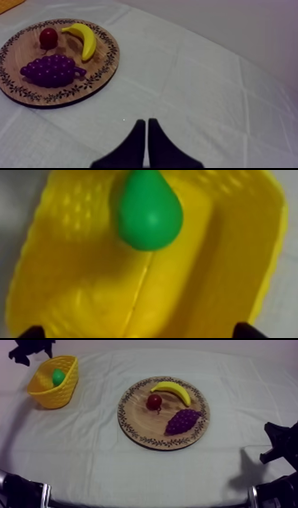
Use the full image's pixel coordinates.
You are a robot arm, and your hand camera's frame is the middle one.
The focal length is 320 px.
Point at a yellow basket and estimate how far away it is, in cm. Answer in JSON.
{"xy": [242, 278], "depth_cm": 26.4}
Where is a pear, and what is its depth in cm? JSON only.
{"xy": [148, 207], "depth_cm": 26.2}
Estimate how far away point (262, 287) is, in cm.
23.0
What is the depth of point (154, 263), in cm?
34.8
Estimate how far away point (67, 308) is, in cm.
34.2
